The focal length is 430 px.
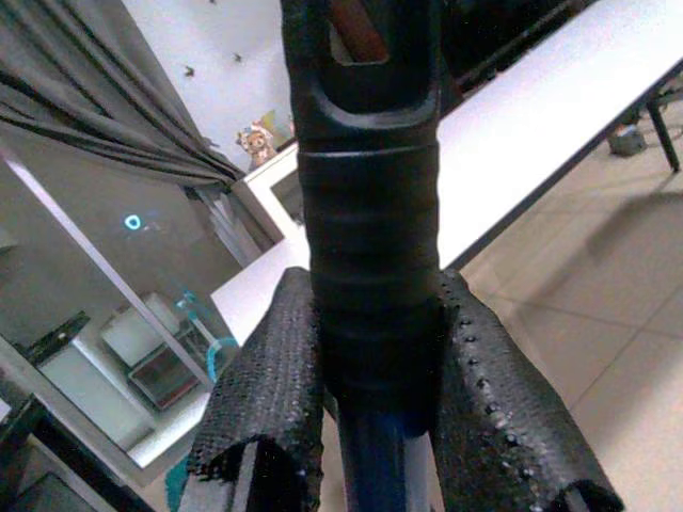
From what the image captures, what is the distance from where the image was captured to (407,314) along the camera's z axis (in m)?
0.070

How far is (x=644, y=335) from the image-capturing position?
3.389ft

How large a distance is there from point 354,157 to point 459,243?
0.510 meters

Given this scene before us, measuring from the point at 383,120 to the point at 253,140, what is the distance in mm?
1712

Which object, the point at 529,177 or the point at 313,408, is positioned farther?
the point at 529,177

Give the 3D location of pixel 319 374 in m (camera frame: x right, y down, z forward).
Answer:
(-0.003, 0.019, 0.065)

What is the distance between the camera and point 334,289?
2.83 inches

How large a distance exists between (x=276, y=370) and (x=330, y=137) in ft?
0.116

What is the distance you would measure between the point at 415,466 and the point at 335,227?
1.98 inches

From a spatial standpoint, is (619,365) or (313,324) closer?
(313,324)

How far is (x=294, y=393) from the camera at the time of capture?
61 millimetres

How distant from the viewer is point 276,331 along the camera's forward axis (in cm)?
7.2

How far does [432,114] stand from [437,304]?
0.033 metres

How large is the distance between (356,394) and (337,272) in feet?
0.076

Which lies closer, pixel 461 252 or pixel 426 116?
pixel 426 116

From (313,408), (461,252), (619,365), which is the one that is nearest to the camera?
(313,408)

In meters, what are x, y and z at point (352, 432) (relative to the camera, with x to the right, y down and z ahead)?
(0.002, 0.035, 0.083)

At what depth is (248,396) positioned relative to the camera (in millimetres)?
61

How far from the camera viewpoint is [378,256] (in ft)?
0.220

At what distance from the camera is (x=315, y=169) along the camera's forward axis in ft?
0.217

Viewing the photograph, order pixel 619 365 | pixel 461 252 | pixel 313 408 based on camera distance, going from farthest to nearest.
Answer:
pixel 619 365, pixel 461 252, pixel 313 408

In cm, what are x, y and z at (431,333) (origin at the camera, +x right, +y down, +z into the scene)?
(1.6, 1.4, 7.4)

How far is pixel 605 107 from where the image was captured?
651 mm
